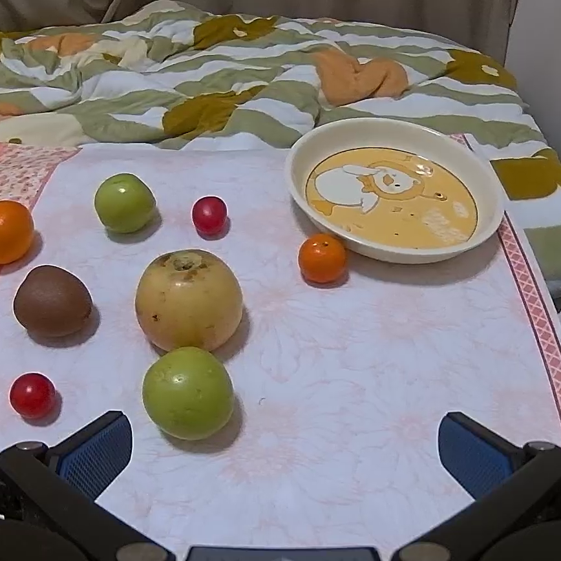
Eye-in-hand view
Question: What's the actual width across the large green apple seen at (186, 390), in centimetres?
Answer: around 5.2 cm

Question: I'm trying to figure out if the white bowl or the large green apple seen at (186, 390) is closer to the camera. Which?
Answer: the large green apple

Question: Determine the distance from the large green apple seen at (186, 390) to the white bowl seen at (362, 133). Report lengths in centimetres.
Answer: around 33.8 cm

